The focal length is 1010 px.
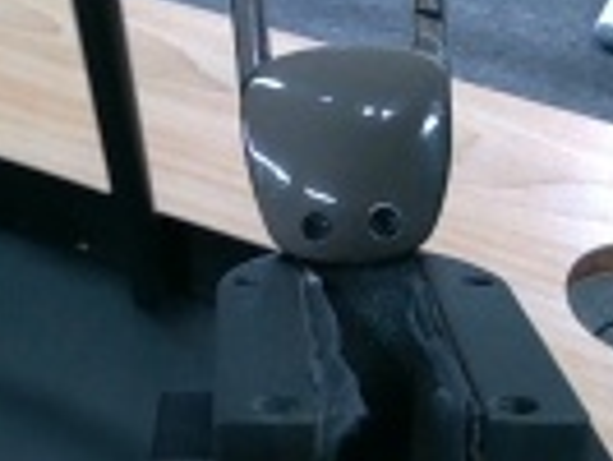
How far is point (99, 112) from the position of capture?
25.9 centimetres

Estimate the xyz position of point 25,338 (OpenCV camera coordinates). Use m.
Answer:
(-0.088, 0.034, 0.310)

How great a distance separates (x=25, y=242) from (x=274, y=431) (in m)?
0.278

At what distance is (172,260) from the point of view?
1.029ft

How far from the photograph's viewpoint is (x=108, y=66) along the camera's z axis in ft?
0.810

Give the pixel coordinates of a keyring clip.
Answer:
[343,53]

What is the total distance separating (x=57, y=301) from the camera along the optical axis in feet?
1.049

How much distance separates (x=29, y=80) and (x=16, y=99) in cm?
1.2

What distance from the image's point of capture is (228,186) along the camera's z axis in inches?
14.34

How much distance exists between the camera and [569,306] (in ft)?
1.101

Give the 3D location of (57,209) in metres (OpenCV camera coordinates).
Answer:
(-0.081, -0.007, 0.324)

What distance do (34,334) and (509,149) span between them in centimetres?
18.7

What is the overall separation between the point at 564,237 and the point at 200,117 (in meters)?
0.144

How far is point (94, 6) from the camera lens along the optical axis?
0.234 meters

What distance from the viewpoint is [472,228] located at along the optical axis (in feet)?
1.154
